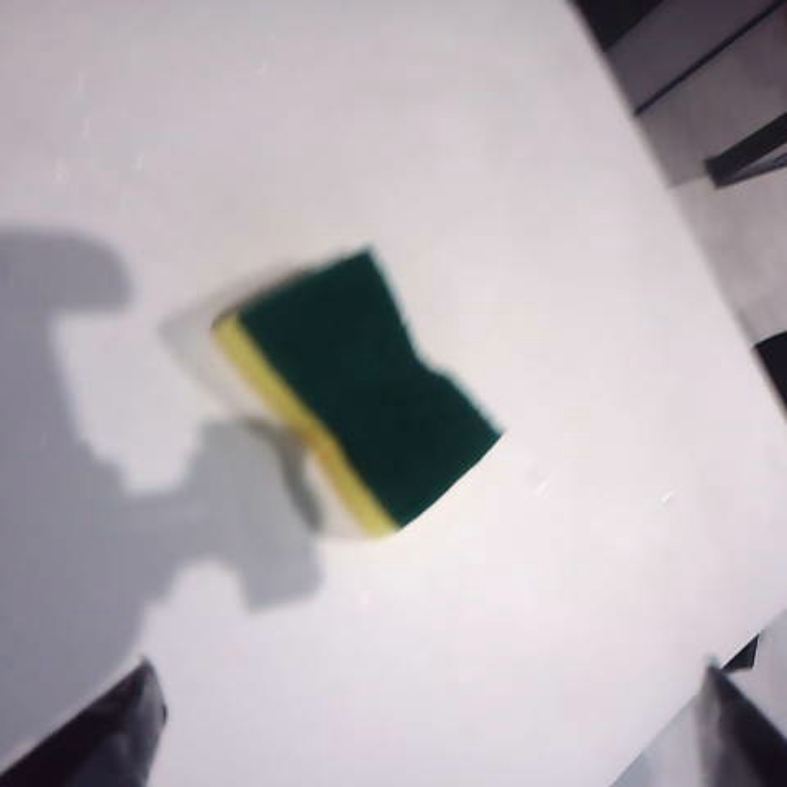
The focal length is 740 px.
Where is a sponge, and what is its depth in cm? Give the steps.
Pixel: (363, 395)
Edges: (283, 282), (438, 498)
Apparent size = √((438 - 283)² + (498 - 282)²) = 266 px
Real size ≈ 10.3 cm
Distance = focal length · real size / apparent size = 740 · 10.3 / 266 = 28.7 cm
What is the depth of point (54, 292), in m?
0.263
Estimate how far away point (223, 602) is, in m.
0.264
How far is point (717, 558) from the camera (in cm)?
43.9
